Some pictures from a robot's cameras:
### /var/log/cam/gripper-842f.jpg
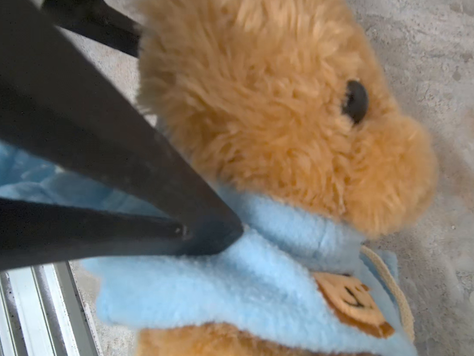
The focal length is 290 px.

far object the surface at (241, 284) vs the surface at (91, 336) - the surface at (91, 336)
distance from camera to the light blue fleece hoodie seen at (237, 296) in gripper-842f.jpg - 7.5 centimetres
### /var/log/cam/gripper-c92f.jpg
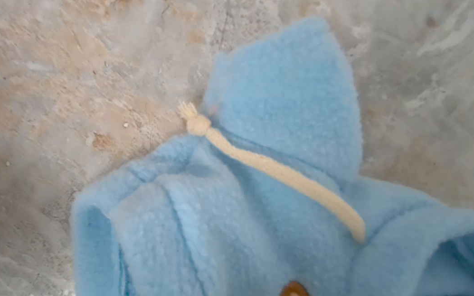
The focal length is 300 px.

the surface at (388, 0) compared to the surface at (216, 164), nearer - the surface at (216, 164)
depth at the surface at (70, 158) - 12.3 centimetres
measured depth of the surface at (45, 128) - 12.3 centimetres
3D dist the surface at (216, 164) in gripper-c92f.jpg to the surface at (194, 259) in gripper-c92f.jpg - 3.6 centimetres
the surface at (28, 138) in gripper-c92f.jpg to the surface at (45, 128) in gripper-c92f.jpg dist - 0.8 centimetres
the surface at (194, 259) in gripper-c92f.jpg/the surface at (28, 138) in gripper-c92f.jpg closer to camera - the surface at (194, 259) in gripper-c92f.jpg
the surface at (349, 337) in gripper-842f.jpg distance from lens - 6.9 centimetres
